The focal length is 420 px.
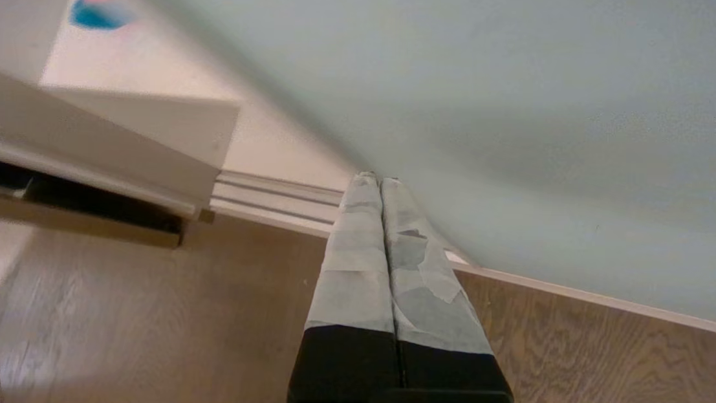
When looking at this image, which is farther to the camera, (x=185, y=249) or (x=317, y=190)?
(x=185, y=249)

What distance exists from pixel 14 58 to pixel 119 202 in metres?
0.586

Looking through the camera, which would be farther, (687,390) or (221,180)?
(221,180)

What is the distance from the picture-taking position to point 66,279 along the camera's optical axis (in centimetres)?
130.3

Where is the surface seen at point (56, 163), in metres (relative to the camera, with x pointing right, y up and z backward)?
(-0.561, 0.070, -0.742)

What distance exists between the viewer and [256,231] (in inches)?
42.94

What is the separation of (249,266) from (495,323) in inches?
24.09

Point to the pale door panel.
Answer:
(505, 94)

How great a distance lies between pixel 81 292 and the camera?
126.7 cm

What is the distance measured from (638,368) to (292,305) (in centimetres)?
71.2

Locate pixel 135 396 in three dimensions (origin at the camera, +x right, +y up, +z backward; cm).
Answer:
(-61.9, -54.3, -110.4)

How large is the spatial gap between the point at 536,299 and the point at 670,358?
9.05 inches

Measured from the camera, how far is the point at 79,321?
124.3cm

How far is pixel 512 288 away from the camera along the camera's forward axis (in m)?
0.851

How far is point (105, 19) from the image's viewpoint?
56.2 centimetres

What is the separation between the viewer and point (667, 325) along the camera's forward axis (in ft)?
2.453

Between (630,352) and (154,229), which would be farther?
(154,229)

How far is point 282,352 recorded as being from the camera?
985 millimetres
